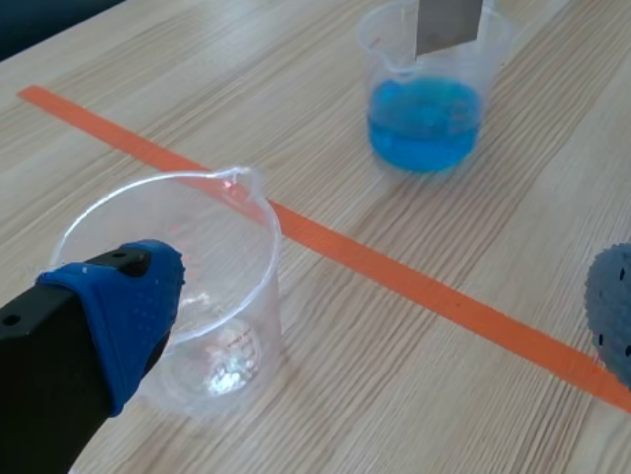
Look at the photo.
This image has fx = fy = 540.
Weighing pixel (58, 0) against pixel (340, 338) for camera distance, the nearer is pixel (340, 338).
Weighing pixel (54, 432) against pixel (421, 210) for camera distance, the nearer is pixel (54, 432).
Weighing pixel (68, 408) against pixel (517, 87) for camera distance, the nearer is pixel (68, 408).
As the crow flies, pixel (340, 338) to pixel (58, 0) is 51.9 cm.
Pixel (540, 346) lies at roughly 27.2 cm from the camera.
The Euclidean distance from pixel (517, 87) to pixel (54, 432) measures 44.9 cm.
The distance from pixel (68, 408) to pixel (540, 346) is 24.7 cm.
